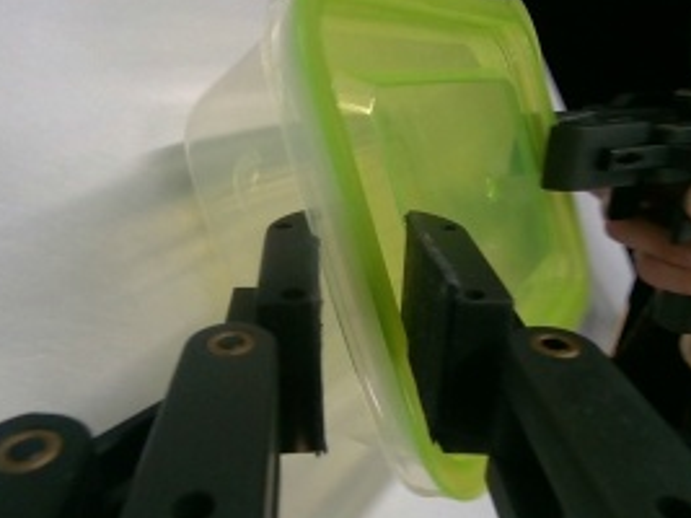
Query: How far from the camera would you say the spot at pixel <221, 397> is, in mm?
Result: Close to 61 mm.
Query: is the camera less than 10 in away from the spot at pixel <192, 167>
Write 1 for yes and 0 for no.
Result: 1
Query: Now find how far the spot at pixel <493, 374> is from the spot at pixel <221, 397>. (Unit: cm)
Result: roughly 4.1 cm
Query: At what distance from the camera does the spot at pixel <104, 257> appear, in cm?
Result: Somewhere near 12.4 cm.
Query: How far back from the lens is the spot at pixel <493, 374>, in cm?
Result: About 8.2 cm from the camera.
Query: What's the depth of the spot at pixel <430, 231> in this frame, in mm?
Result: 104 mm or so.
